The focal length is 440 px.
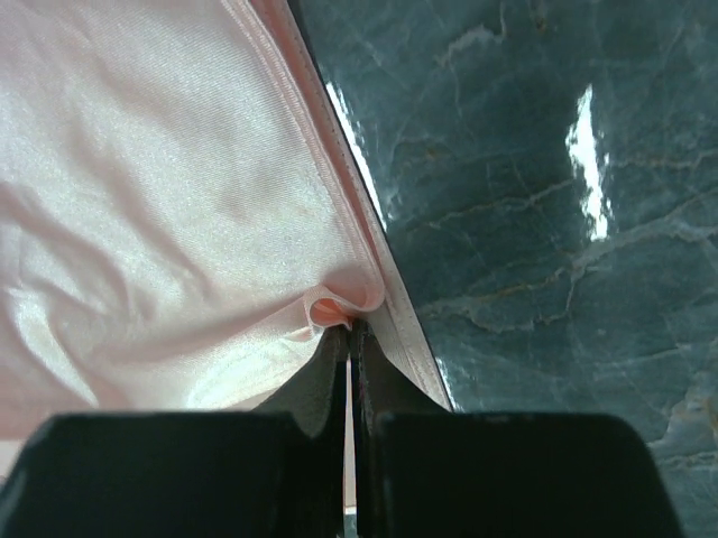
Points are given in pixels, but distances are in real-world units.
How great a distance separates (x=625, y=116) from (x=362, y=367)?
0.270 ft

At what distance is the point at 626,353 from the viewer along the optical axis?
127mm

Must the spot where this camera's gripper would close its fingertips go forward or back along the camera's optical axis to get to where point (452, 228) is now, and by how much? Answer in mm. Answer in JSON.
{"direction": "back", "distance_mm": 26}

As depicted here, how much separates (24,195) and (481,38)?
0.167 m

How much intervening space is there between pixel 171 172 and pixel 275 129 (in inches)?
1.63

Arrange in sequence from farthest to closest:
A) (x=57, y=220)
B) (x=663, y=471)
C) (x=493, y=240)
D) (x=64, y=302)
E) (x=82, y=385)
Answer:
(x=82, y=385) > (x=64, y=302) > (x=57, y=220) > (x=663, y=471) > (x=493, y=240)

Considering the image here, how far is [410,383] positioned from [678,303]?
3.10 inches

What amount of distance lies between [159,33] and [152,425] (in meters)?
0.117

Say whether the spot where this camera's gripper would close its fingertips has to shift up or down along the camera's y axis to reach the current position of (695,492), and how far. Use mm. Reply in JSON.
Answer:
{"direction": "down", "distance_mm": 53}

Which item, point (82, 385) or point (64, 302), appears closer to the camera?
point (64, 302)

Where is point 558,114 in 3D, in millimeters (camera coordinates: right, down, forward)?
(47, -36, 101)

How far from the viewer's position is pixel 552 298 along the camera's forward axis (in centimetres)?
12.5

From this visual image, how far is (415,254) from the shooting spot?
0.131m

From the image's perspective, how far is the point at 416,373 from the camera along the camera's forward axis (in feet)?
0.505

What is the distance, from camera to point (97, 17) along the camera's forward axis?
0.119 metres

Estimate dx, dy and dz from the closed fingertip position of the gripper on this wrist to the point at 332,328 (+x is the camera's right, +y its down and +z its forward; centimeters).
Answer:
(-0.6, -0.3, -1.4)

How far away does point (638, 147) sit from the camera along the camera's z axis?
0.327 ft

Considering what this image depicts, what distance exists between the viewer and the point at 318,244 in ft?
0.445

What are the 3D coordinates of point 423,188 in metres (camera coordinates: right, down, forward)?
(0.018, -0.022, 0.120)

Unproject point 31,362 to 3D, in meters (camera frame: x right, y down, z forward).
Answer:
(-0.165, 0.047, 0.220)

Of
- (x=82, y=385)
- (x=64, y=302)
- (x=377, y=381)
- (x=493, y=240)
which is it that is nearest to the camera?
(x=377, y=381)

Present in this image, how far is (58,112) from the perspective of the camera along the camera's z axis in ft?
0.457

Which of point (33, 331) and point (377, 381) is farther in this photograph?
point (33, 331)

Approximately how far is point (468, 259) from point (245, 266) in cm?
7.3

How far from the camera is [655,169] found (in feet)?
0.331

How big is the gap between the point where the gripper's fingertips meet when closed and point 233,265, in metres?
0.046

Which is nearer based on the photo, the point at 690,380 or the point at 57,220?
the point at 690,380
